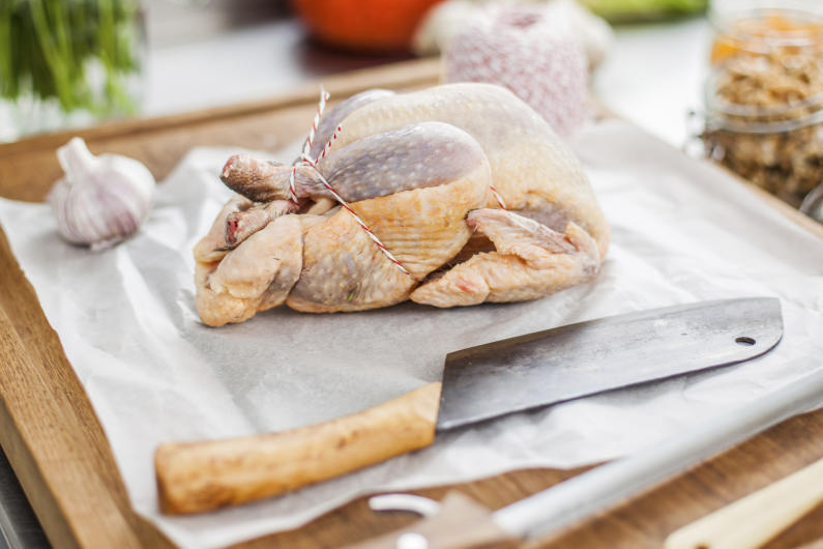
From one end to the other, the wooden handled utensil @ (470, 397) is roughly 341 millimetres.
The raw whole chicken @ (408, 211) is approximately 122 millimetres in width.
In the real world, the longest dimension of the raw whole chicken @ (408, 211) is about 226 millimetres.
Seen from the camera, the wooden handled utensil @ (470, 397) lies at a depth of 835 millimetres.
